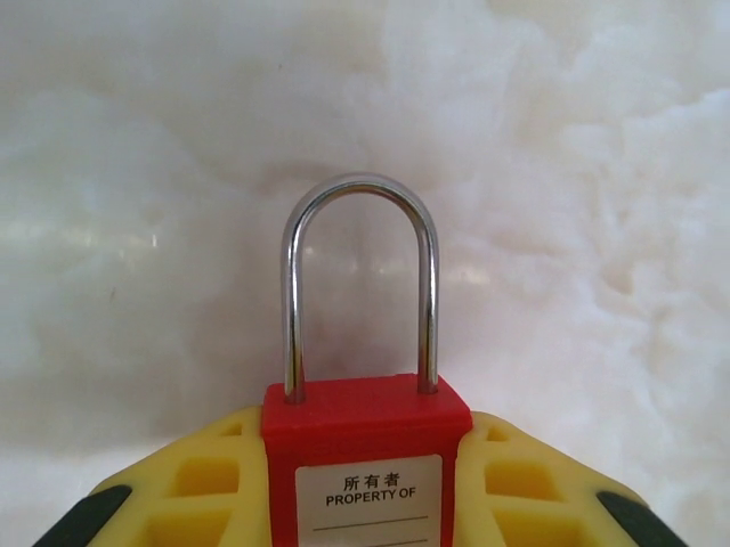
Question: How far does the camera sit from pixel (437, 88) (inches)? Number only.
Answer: 4.0

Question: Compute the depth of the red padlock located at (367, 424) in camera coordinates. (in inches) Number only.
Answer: 3.1

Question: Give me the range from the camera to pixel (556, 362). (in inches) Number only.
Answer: 4.9

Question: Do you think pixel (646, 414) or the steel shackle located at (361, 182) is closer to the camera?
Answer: steel shackle located at (361, 182)

